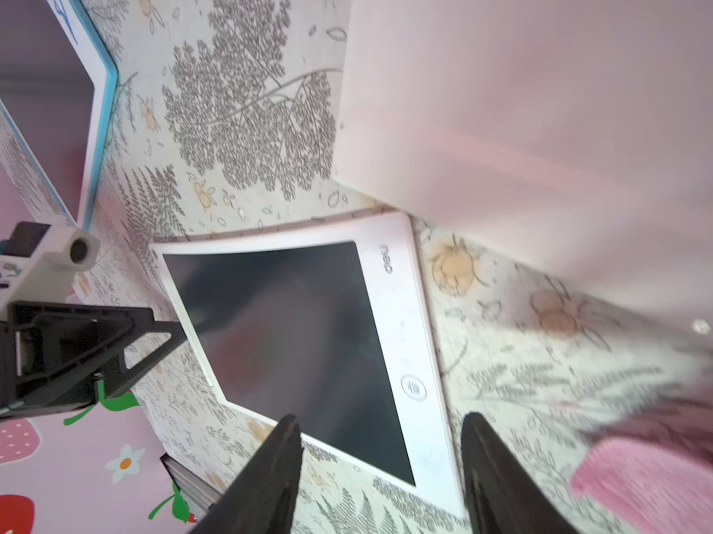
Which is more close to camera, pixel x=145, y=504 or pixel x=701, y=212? pixel x=701, y=212
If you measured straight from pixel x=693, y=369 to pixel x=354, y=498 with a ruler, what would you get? 233mm
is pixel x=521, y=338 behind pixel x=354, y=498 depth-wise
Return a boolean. false
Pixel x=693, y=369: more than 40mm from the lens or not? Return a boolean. true
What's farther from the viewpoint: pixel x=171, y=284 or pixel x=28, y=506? pixel x=28, y=506
